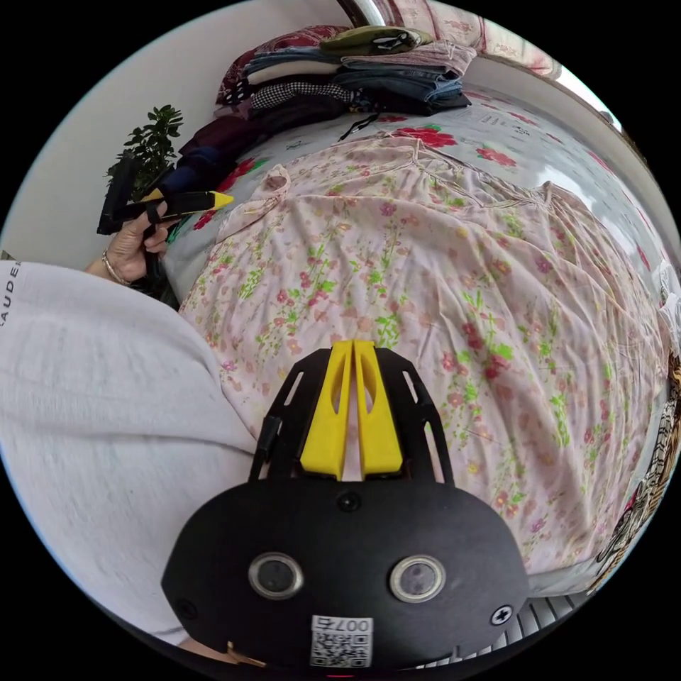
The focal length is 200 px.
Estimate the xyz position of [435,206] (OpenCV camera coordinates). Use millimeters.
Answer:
(159, -240, 267)

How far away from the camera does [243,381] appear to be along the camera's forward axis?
10.66 inches

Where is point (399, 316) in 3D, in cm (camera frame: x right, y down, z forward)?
(7.4, -3.9, 24.7)

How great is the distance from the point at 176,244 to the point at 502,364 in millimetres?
892

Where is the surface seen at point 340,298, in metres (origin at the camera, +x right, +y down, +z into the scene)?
(-0.002, -0.069, 0.276)

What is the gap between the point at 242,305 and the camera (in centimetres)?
31.5

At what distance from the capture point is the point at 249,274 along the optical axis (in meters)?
0.335

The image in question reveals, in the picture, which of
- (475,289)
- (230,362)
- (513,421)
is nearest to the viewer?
(513,421)

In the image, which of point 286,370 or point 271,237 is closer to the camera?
point 286,370

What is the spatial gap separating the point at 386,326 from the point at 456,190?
30.8 centimetres

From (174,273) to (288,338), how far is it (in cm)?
51.0

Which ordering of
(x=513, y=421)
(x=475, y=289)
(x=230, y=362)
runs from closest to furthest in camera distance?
(x=513, y=421) → (x=475, y=289) → (x=230, y=362)

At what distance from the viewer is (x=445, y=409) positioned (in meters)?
0.200

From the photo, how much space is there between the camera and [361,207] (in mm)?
290

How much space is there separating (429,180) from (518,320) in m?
0.306

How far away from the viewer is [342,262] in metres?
0.291

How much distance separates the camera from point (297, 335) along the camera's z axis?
0.892 ft

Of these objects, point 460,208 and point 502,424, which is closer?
point 502,424

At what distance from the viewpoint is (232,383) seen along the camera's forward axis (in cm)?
26.8

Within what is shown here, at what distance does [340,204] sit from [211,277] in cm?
30.4

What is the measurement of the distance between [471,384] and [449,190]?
34.1 cm

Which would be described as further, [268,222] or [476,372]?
[268,222]

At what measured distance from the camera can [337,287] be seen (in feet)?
0.926
